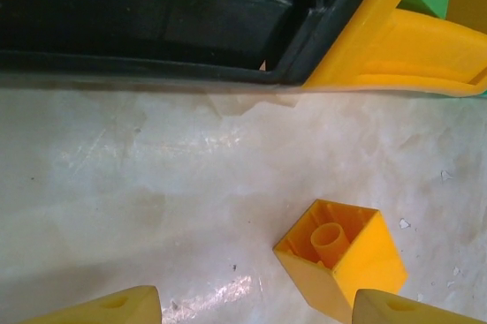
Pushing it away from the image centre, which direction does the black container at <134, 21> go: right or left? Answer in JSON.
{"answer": "left"}
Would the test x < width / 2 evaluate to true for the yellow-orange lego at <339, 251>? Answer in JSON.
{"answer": "no"}
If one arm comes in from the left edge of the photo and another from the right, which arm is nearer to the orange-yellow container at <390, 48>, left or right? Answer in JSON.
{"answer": "right"}
